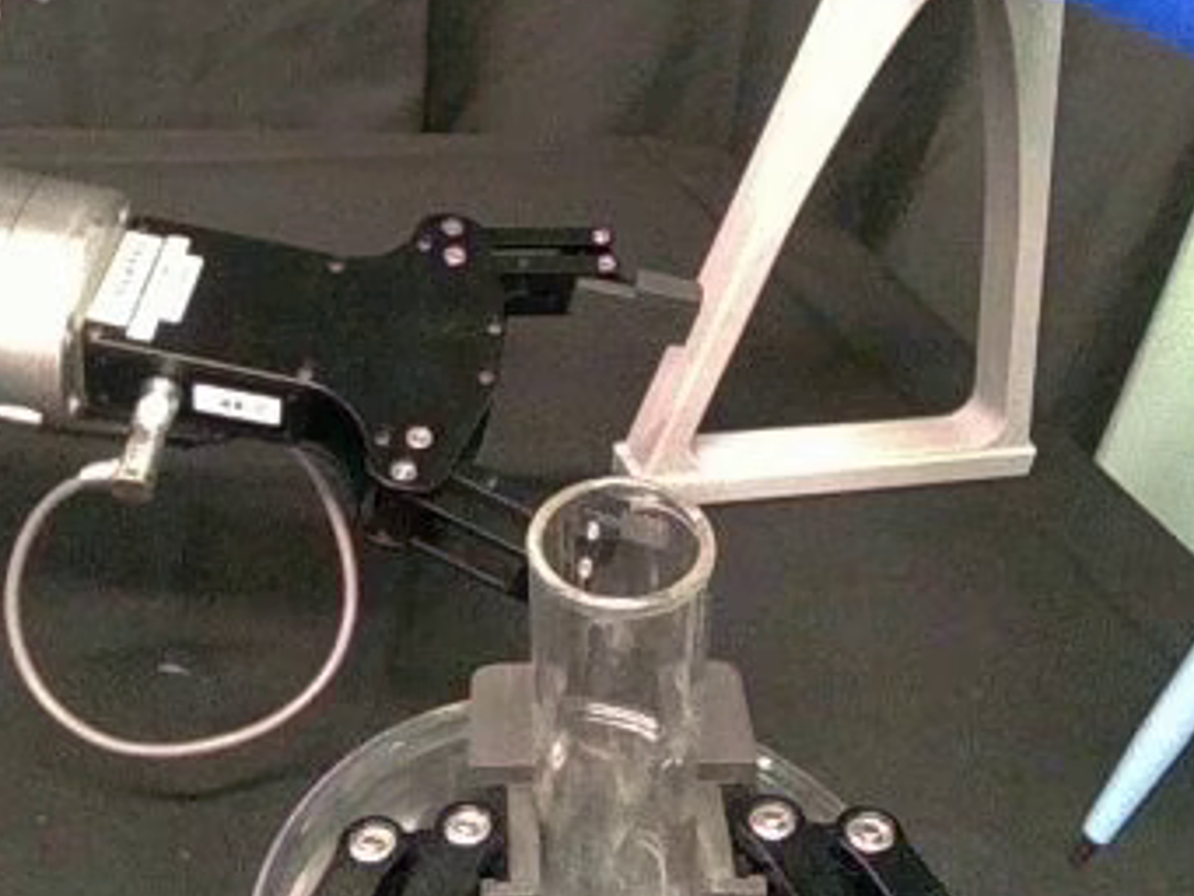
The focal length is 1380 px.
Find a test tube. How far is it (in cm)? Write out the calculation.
Pixel: (618, 551)
Opposite edges: (537, 733), (698, 733)
Span in the image = 698 - 537 = 161 px
True span: about 1.6 cm
Distance from the camera = focal length * true span / span in the image = 1380 * 1.6 / 161 = 13.7 cm
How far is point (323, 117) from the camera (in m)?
0.79
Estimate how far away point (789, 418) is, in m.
0.57
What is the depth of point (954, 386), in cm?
60.6
